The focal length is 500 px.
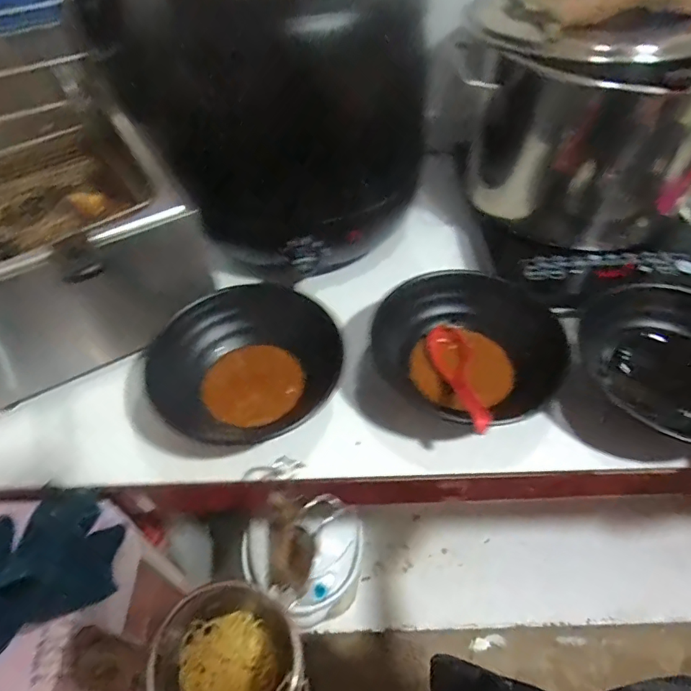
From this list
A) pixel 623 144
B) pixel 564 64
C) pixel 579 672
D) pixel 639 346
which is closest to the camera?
pixel 564 64

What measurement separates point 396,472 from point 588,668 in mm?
1014

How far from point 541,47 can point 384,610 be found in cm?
115.3

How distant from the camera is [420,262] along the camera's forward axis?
771 millimetres

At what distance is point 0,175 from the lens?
0.62 m

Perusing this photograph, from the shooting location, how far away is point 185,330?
0.53 m

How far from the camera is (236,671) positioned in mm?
522

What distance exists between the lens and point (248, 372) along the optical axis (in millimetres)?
531

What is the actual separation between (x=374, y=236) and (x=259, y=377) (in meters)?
0.22

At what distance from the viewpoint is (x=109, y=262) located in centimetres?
59.4

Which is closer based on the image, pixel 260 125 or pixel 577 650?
pixel 260 125

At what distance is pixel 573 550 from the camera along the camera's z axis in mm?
1248

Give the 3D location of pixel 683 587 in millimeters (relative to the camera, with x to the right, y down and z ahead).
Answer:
(803, 574, 1185)

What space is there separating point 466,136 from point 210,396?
52.7cm

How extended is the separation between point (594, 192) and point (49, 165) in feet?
2.36

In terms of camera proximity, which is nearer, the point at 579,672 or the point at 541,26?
the point at 541,26

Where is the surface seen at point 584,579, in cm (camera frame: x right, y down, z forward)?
(57.9, 56.6, 120.7)

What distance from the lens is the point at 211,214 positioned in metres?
0.59

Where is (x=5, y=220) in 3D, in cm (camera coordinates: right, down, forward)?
(-42.0, -15.4, 61.6)

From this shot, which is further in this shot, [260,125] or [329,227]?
[329,227]

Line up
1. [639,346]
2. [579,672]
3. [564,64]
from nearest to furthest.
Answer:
[564,64] → [639,346] → [579,672]

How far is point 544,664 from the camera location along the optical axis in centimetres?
113.6

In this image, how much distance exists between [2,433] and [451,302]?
49.9 cm
